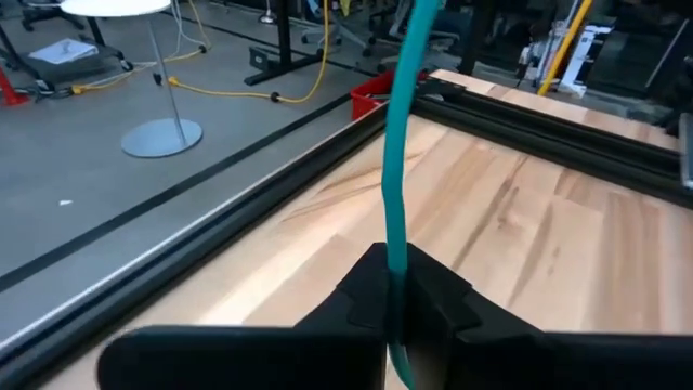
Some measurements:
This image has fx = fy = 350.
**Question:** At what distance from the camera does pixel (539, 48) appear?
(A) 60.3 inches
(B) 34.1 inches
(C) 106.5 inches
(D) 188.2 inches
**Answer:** C

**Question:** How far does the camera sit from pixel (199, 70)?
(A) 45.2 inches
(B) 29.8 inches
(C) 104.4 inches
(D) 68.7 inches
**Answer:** C

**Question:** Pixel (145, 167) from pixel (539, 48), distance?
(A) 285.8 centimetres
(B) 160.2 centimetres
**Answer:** A

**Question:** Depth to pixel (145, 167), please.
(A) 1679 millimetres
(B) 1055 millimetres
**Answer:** A

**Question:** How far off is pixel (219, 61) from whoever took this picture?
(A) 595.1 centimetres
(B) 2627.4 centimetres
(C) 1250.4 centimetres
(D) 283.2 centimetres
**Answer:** D

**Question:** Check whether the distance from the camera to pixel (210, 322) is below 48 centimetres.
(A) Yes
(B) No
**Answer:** A

